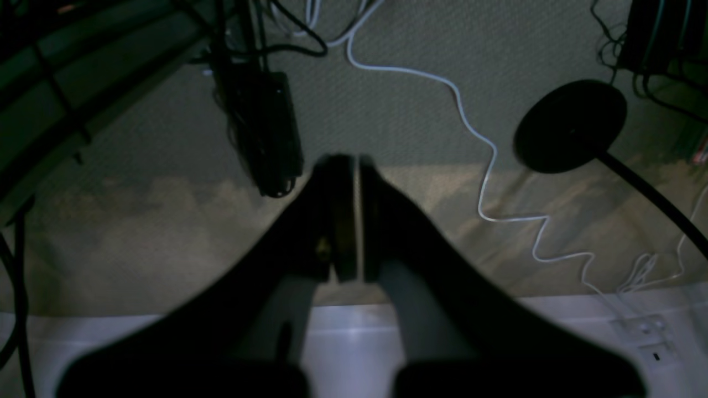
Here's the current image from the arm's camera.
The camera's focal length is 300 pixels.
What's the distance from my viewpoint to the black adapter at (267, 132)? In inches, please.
23.5

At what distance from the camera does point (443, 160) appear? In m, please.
0.747

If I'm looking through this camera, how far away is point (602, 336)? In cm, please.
115.0

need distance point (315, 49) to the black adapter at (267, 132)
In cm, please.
17.9

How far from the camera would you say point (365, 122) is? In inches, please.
26.2

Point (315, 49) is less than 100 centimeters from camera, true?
yep

